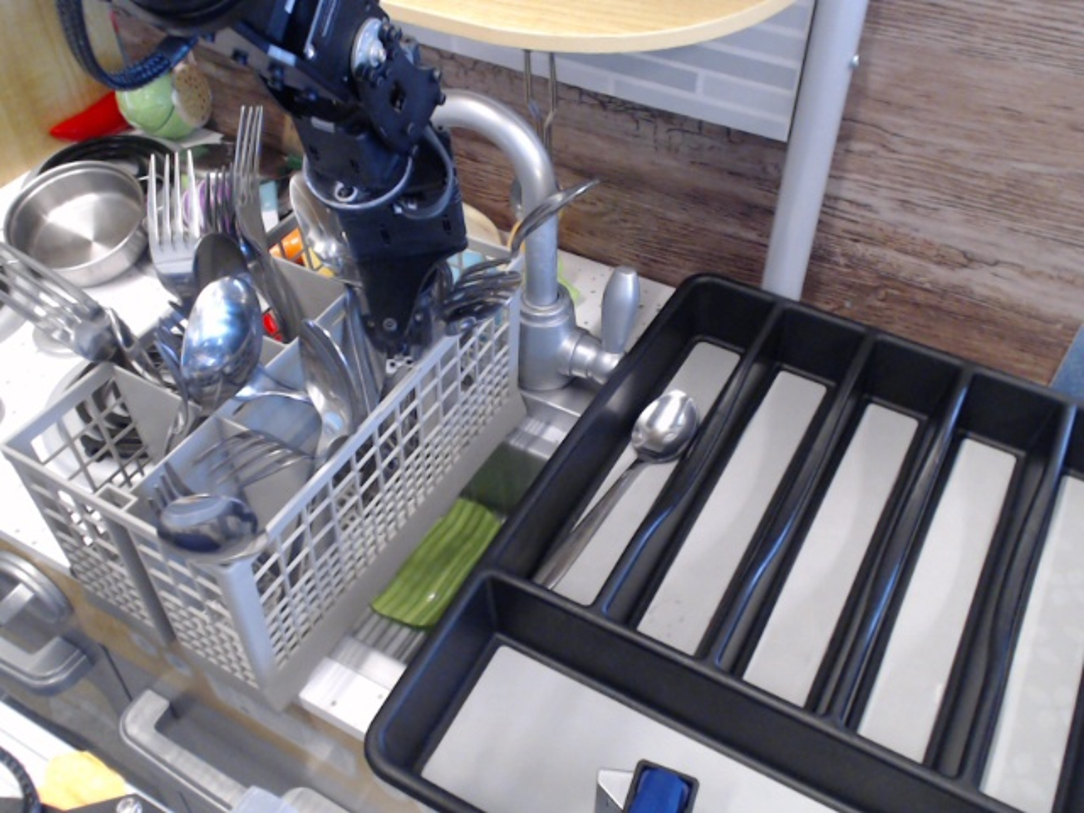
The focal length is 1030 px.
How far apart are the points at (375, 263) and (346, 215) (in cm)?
3.2
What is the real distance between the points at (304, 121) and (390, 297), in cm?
8.3
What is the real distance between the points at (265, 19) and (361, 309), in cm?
16.7
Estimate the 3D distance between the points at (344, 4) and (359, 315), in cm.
15.3
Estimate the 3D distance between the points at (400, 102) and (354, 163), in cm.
2.7
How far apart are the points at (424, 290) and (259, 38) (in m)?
0.167
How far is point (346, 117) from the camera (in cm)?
34.6
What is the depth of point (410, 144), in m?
0.365
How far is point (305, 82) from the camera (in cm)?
30.2
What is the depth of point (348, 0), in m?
0.293
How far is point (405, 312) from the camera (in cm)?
40.6
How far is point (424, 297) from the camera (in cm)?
42.7
